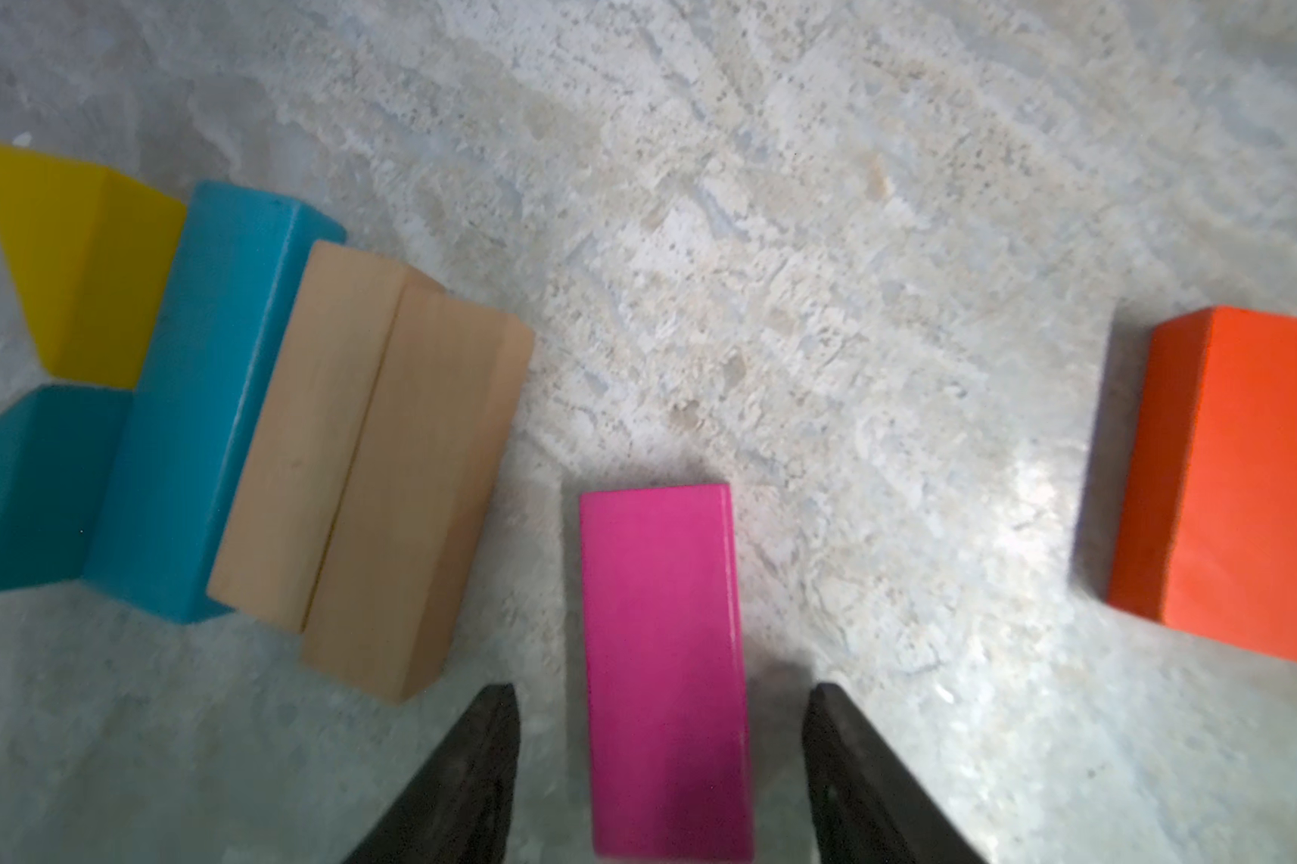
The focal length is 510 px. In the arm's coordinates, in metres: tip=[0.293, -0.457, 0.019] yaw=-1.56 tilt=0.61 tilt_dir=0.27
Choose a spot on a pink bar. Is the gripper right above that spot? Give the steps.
Pink bar: pixel (664, 633)
Where the gripper would land: (656, 707)
Error right in the image ≈ 0.002 m
Error up in the image ≈ 0.015 m
Image right, in the arm's axes = (cos(yaw), sin(yaw)) = (cos(-1.56), sin(-1.56)) = (0.011, -1.000)
Image up, in the arm's axes = (-sin(yaw), cos(yaw)) = (1.000, 0.011)
Move = error right × image right + error up × image up = 0.002 × (0.011, -1.000) + 0.015 × (1.000, 0.011) = (0.015, -0.002) m
New position = tip + move = (0.293, -0.457) + (0.015, -0.002) = (0.308, -0.459) m
Length of the move = √(0.015² + (-0.002)²) = 0.015 m
Lined up (within 0.02 m)? 0.015 < 0.02, so yes
